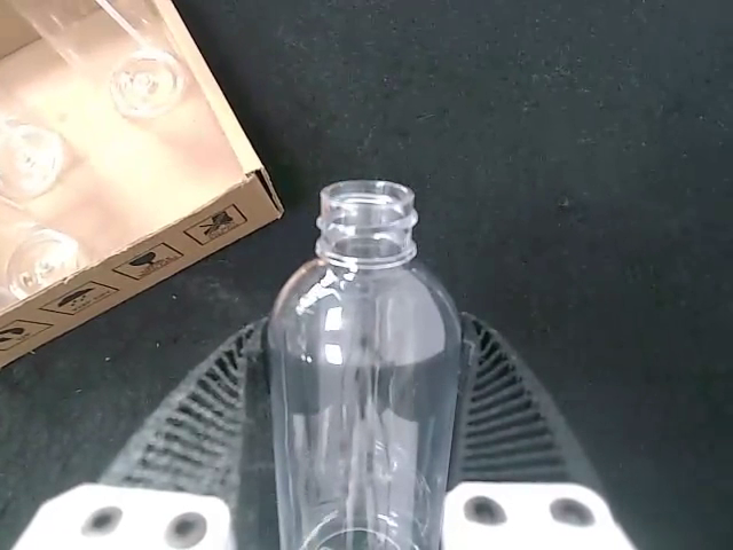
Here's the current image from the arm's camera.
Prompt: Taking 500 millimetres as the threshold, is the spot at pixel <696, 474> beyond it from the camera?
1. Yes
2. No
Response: 2. No

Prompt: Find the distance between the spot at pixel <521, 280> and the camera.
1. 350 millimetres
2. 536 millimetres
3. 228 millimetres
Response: 3. 228 millimetres

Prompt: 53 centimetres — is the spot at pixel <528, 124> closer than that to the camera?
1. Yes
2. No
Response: 1. Yes

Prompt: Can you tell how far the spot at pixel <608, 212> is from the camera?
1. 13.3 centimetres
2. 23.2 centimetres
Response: 2. 23.2 centimetres

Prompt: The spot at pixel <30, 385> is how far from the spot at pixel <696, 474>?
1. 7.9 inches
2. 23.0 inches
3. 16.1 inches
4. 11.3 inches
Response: 4. 11.3 inches

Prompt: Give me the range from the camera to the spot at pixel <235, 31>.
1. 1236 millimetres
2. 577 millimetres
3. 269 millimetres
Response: 3. 269 millimetres

